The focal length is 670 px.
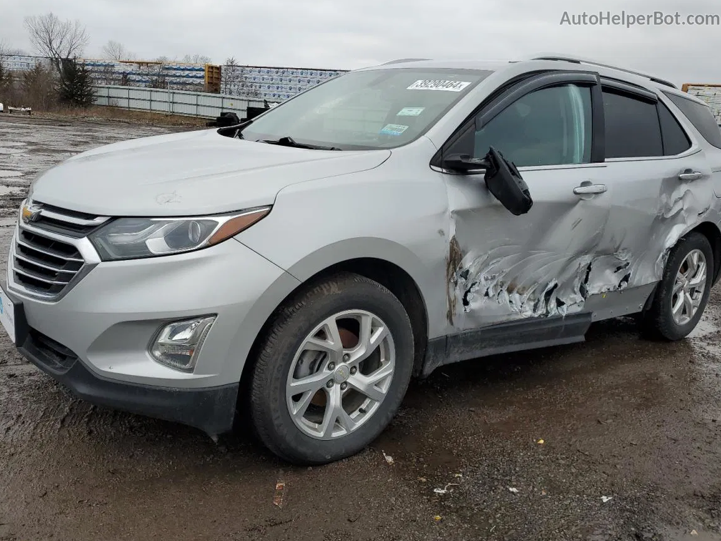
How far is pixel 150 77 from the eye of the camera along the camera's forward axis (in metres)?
49.5

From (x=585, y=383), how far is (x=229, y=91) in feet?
147

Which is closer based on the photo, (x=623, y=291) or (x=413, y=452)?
(x=413, y=452)

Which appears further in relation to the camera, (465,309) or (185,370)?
(465,309)

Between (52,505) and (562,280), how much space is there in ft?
8.92

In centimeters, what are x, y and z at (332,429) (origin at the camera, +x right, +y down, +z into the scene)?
(-12, 69, 292)

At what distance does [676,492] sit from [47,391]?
3.05 meters

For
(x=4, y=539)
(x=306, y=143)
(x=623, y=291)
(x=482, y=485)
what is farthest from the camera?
(x=623, y=291)

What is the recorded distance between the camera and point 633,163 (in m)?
4.15

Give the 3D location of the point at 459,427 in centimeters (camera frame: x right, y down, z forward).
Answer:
(51, 80, 344)

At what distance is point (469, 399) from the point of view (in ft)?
12.4

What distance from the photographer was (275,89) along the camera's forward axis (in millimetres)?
43751

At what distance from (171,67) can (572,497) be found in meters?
51.9

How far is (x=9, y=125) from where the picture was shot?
2538 cm

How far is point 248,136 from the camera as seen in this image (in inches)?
151

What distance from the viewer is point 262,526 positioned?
252cm

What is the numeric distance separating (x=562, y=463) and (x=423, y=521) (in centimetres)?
89

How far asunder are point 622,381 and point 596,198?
123 centimetres

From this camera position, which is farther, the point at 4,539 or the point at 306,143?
the point at 306,143

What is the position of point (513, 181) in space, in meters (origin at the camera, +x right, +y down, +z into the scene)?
(0.70, -0.41, 3.08)

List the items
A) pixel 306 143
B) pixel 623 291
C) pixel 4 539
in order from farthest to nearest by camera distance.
pixel 623 291
pixel 306 143
pixel 4 539

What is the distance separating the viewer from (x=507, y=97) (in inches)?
139

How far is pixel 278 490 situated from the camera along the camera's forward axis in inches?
109
